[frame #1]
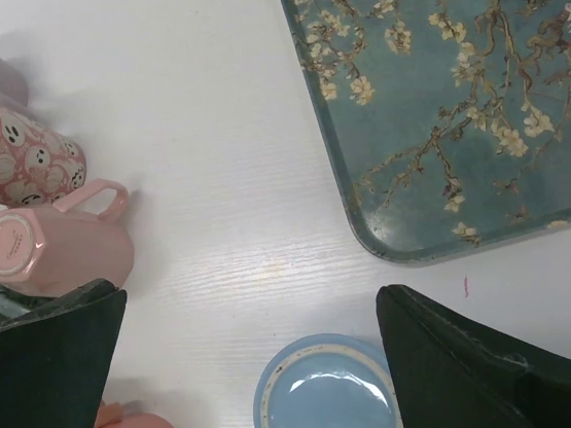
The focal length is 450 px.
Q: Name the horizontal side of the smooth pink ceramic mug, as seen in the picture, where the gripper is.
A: right
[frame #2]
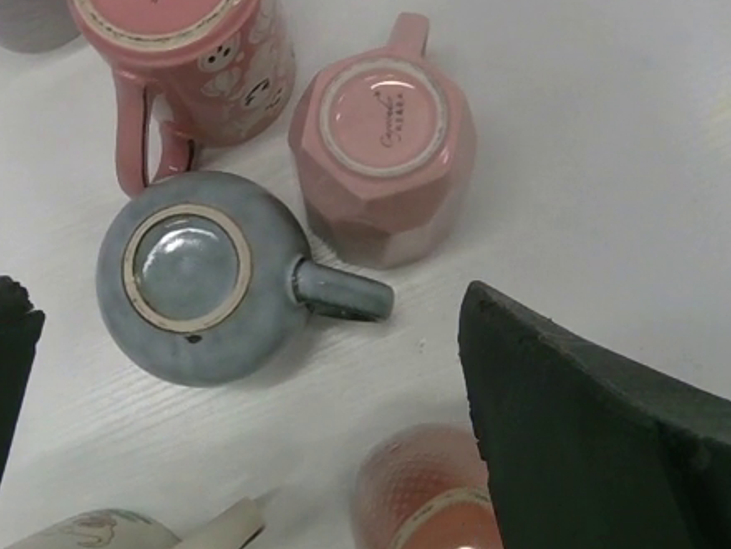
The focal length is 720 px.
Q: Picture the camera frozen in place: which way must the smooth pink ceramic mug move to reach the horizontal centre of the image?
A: right
